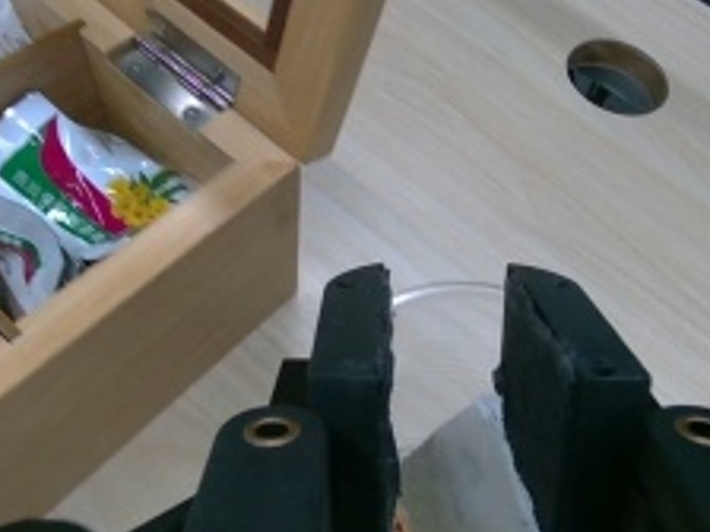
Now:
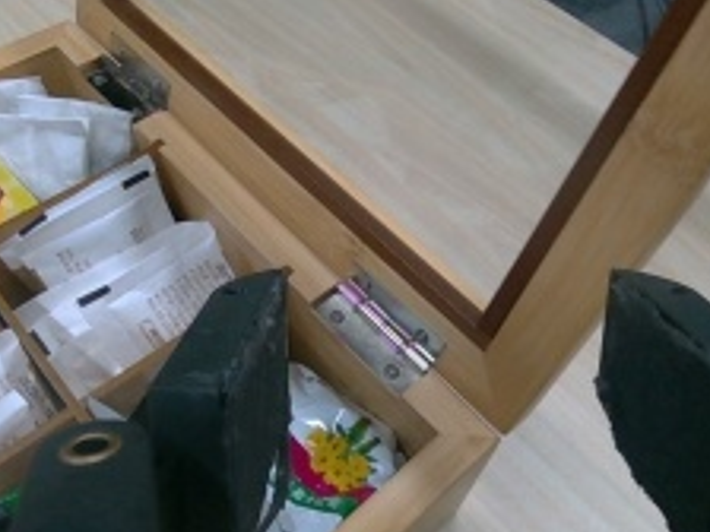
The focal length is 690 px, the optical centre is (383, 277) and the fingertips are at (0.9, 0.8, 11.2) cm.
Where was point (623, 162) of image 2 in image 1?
out of view
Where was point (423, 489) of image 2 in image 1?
[215, 209]
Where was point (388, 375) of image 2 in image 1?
[187, 117]
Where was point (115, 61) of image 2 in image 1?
out of view
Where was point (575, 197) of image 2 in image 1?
out of view
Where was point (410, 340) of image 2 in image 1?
[209, 83]
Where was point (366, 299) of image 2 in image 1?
[165, 49]
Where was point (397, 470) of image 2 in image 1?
[191, 196]
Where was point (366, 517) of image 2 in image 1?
[152, 234]
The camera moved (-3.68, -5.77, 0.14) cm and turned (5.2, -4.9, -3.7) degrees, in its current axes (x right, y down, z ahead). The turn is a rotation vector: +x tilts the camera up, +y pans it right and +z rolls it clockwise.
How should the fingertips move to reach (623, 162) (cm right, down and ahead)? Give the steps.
Same point in image 1: out of view, so can't triangulate
Estimated depth ≈ 14.0 cm
Right of the camera = (x − centre x) × depth ÷ focal length = (623 − 383) × 14.0 ÷ 690 = 4.9 cm
Down from the camera = (y − centre y) × depth ÷ focal length = (162 − 277) × 14.0 ÷ 690 = -2.3 cm
From the fingertips = (right, down, depth) − fingertips = (4.9, -2.3, 14.0) − (0.9, 0.8, 11.2) = (4.0, -3.1, 2.8) cm
Is that point where the fingertips would close? no
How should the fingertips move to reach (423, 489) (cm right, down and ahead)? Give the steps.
Same point in image 1: (215, 209)
Lens distortion: small
Without the rotation = (215, 209) rotated by (-5.2, 4.9, 3.7) degrees = (280, 264)
Parallax in y = 264 − 489 = -225 px
Pixels from centre = 264 − 277 = -13 px
Depth = (focal length × move down − pixels from centre × move ahead) ÷ parallax = (690 × (-5.77) − (-13) × 0.14) ÷ (-225) = (-3981.3 − (-1.82)) ÷ (-225) = -3979.48 ÷ (-225) = 17.7 cm
Right of the camera = (x − centre x) × depth ÷ focal length = (423 − 383) × 17.7 ÷ 690 = 1.0 cm
Down from the camera = (y − centre y) × depth ÷ focal length = (489 − 277) × 17.7 ÷ 690 = 5.4 cm
From the fingertips = (right, down, depth) − fingertips = (1.0, 5.4, 17.7) − (0.9, 0.8, 11.2) = (0.1, 4.6, 6.5) cm
Is that point where the fingertips would close? no
